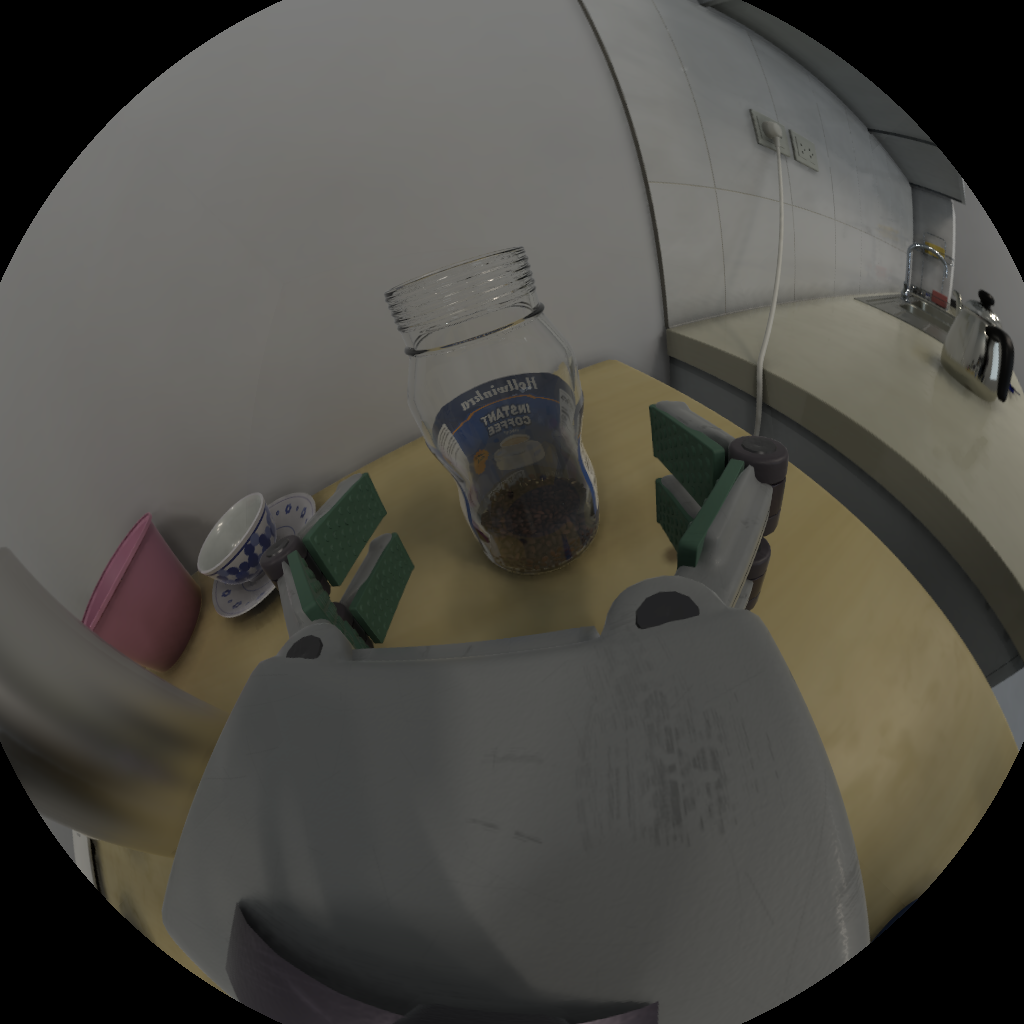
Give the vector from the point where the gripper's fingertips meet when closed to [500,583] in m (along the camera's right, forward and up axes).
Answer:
(-0.009, 0.071, -0.049)

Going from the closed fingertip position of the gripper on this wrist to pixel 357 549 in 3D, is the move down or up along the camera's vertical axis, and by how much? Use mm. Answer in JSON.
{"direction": "down", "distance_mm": 19}

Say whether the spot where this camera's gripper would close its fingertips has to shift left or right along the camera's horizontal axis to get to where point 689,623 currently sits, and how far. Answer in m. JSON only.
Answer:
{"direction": "right", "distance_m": 0.019}

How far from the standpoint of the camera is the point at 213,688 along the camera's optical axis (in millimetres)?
188

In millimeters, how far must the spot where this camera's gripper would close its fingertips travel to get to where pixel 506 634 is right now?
86

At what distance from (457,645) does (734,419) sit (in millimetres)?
452

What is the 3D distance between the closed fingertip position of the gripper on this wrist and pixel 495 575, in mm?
89

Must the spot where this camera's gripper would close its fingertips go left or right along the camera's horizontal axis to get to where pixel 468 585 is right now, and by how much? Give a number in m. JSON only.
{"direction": "left", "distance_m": 0.029}

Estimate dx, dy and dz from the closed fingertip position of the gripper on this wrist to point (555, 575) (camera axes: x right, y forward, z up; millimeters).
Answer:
(24, 65, -43)

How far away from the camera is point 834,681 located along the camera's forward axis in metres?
0.098

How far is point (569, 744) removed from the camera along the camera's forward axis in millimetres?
26

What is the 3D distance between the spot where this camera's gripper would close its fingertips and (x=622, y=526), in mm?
102

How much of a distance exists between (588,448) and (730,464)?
0.207m

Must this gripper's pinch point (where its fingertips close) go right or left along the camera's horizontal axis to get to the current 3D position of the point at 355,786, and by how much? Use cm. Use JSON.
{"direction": "left", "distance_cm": 1.8}

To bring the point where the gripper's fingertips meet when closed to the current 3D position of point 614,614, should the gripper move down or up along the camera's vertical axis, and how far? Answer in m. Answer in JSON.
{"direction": "down", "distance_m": 0.019}

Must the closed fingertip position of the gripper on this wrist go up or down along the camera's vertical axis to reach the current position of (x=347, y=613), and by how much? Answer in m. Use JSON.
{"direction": "down", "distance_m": 0.040}

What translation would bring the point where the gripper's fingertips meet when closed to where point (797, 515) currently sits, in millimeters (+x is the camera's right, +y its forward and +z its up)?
(186, 38, -8)

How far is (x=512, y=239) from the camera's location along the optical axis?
266mm

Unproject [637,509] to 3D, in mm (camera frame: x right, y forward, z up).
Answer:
(82, 210, 2)

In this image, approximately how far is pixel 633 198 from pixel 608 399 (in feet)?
0.884
